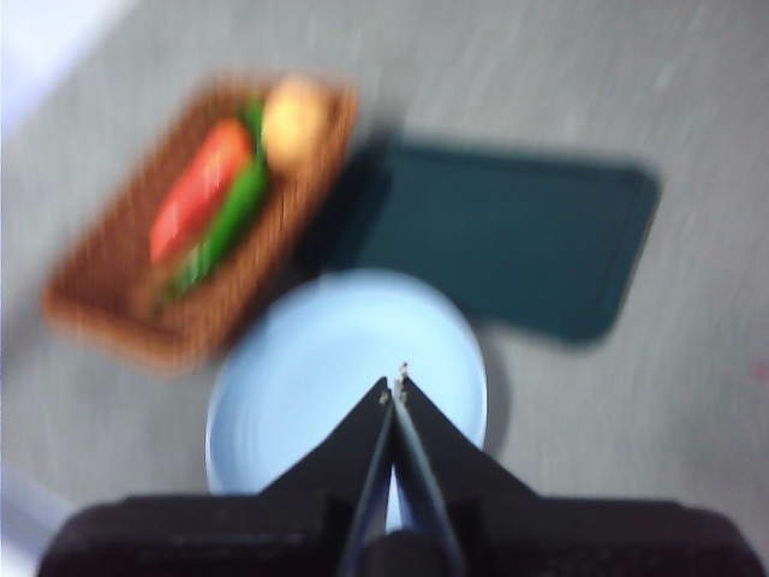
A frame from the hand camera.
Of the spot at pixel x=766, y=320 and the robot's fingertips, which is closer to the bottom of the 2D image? the robot's fingertips
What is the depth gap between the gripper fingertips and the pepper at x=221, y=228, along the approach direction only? 14.4 inches
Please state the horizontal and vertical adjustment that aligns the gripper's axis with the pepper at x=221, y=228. 6.0 inches to the left, then 2.1 inches down
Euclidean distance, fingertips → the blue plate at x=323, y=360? 11.8 inches
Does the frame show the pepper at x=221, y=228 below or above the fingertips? above
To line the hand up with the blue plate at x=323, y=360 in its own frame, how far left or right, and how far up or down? 2.1 inches to the left, then 5.2 inches down
